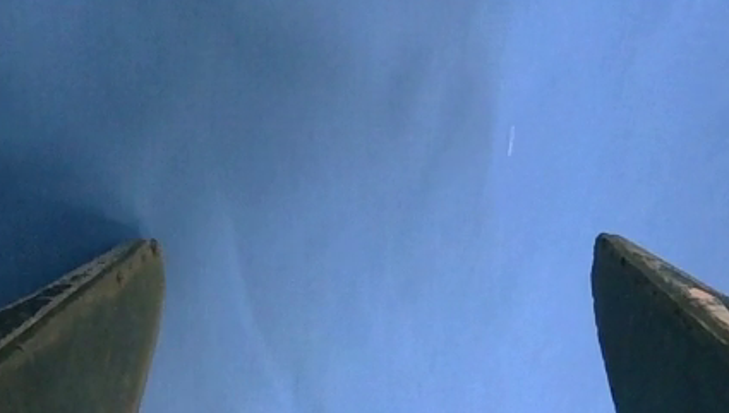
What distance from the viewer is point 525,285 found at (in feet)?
0.714

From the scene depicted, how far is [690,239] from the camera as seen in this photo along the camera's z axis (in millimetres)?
261

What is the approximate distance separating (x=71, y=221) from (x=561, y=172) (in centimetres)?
13.4

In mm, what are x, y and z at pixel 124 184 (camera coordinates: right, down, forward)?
(-46, -4, 143)

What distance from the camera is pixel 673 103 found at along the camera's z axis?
0.766 feet

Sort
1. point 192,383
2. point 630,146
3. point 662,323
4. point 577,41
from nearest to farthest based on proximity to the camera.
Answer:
1. point 662,323
2. point 192,383
3. point 577,41
4. point 630,146

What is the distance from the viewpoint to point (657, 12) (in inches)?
8.59

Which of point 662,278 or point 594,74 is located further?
point 594,74

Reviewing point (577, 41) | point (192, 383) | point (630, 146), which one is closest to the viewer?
point (192, 383)

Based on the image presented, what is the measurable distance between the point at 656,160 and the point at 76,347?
19.0 cm

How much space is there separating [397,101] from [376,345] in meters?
0.063

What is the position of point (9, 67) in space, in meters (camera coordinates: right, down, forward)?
(-0.060, -0.024, 0.126)

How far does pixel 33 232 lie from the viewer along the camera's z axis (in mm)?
136

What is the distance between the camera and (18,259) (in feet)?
0.446

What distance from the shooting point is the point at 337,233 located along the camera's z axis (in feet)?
0.572

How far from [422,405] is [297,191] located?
78 mm

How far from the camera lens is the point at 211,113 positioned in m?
0.149

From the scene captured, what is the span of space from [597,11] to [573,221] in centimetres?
6.2

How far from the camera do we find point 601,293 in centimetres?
14.0

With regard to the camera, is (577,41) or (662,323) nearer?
(662,323)

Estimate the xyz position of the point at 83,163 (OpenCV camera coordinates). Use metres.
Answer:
(-0.052, -0.008, 0.137)

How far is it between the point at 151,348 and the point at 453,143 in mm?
87

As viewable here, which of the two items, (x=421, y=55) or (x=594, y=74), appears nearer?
(x=421, y=55)
